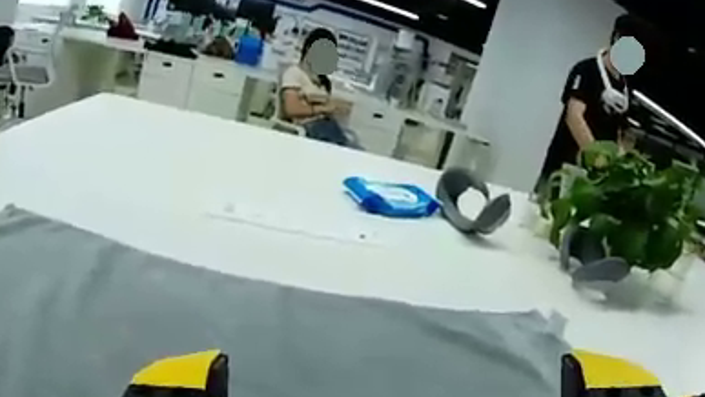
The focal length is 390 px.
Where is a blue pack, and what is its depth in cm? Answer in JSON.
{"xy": [385, 199], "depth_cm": 70.0}
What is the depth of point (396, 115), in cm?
291.2
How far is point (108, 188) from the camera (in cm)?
41.7
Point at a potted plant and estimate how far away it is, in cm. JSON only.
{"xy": [620, 212], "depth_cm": 68.2}
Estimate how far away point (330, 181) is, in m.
0.797
